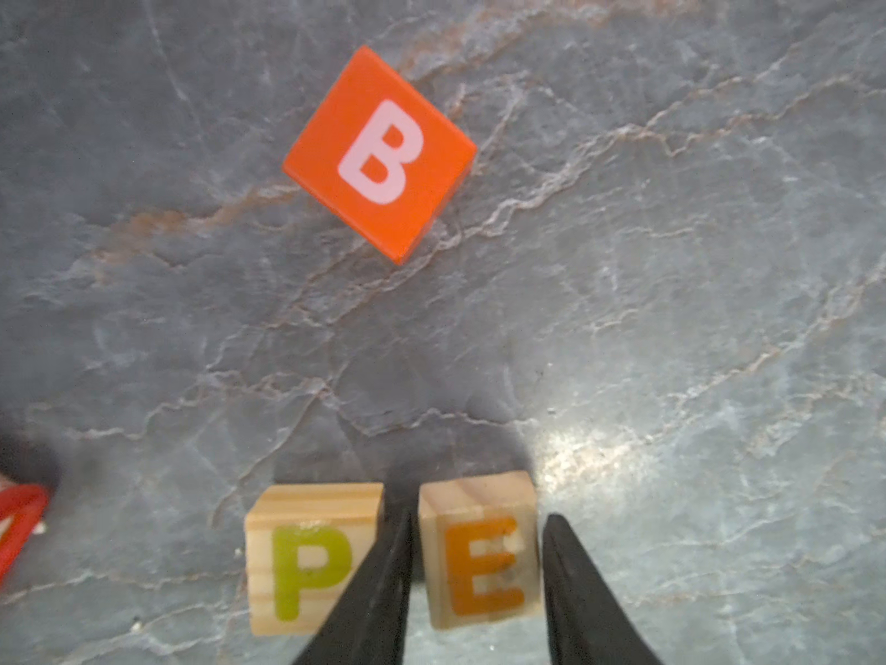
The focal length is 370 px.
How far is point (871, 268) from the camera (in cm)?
10.5
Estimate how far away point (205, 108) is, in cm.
8.5
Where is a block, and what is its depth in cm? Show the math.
Position in the image: (380, 158)
Opposite edges: (334, 212), (426, 100)
Size in the image = sqrt((426 - 334)**2 + (212 - 100)**2) = 145 px
Actual size ~ 2.9 cm
Depth = focal length * actual size / size in the image = 370 * 2.9 / 145 = 7.4 cm
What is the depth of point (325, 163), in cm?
7.6
